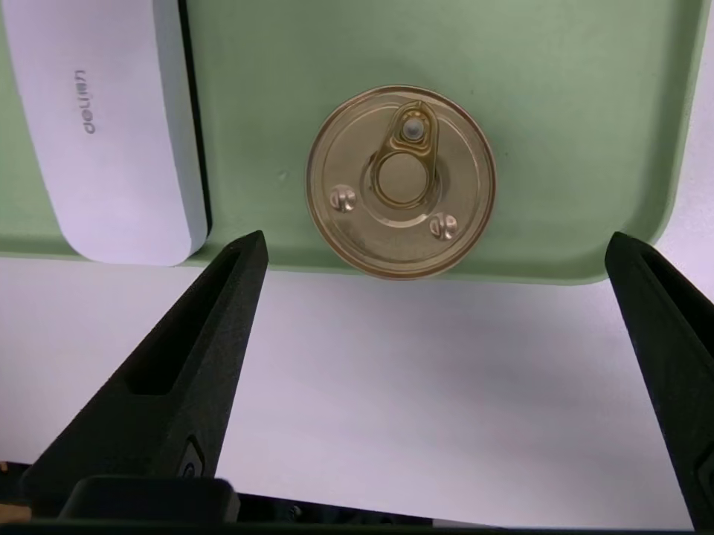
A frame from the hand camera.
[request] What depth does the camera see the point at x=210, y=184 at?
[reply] about 0.219 meters
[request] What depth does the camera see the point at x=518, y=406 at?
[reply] about 0.221 meters
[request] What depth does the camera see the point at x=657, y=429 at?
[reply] about 0.208 meters
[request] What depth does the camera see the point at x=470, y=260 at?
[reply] about 0.203 meters
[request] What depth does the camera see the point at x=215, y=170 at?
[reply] about 0.216 meters
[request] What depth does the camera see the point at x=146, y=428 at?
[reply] about 0.070 meters
